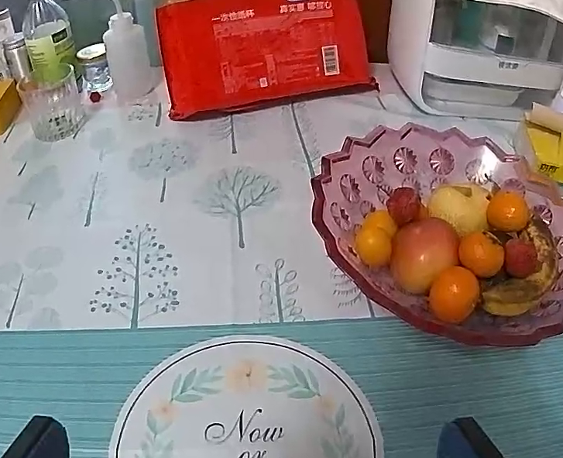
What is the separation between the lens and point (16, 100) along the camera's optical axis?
66.3cm

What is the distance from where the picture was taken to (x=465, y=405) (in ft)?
1.143

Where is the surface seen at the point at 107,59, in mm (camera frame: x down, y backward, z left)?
(-255, -635, 248)

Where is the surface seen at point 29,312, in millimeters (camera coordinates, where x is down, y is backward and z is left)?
(74, -400, 238)

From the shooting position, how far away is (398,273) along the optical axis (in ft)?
1.311

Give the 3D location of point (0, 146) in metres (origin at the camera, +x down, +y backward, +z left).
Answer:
(-0.132, -0.600, 0.403)

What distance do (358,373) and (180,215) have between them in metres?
0.246

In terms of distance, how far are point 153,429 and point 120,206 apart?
0.860 ft

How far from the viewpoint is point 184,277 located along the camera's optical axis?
0.434 metres

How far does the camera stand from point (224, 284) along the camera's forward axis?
43.0 cm

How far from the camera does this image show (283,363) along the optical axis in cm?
37.4

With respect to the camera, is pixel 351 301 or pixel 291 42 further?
pixel 291 42

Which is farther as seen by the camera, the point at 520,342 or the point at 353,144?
the point at 353,144

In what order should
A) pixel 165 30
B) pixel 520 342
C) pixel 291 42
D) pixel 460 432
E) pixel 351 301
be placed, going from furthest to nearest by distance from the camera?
pixel 291 42 → pixel 165 30 → pixel 351 301 → pixel 520 342 → pixel 460 432

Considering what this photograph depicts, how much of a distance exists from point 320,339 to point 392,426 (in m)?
0.096

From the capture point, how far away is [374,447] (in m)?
0.324

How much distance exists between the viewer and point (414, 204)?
40.9 centimetres

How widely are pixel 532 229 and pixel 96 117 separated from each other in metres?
0.575

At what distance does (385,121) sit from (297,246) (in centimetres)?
26.8

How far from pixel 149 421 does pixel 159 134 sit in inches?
15.29

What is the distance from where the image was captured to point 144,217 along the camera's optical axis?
1.612 feet

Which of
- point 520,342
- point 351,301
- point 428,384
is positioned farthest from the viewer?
point 351,301
